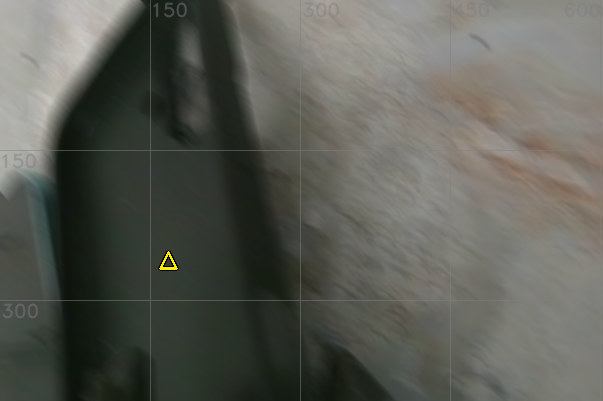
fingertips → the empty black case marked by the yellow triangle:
3.6 centimetres.
